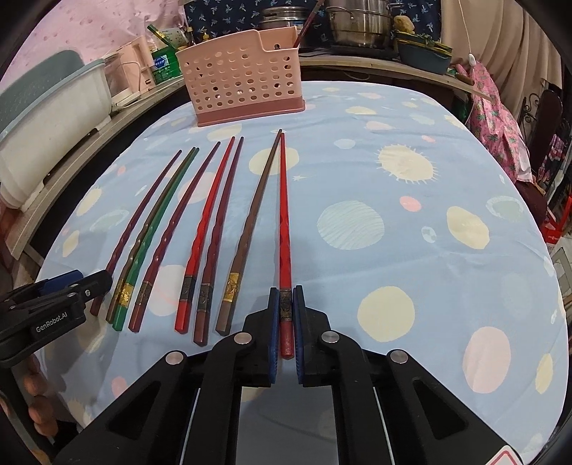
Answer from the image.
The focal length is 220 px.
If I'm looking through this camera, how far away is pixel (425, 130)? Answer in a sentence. Pixel (425, 130) sits about 23.9 cm away.
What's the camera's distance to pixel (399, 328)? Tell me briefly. 10.8 cm from the camera.
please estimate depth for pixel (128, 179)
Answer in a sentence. Its depth is about 25.9 cm.
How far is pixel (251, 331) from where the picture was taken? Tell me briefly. 8.0 cm, roughly.
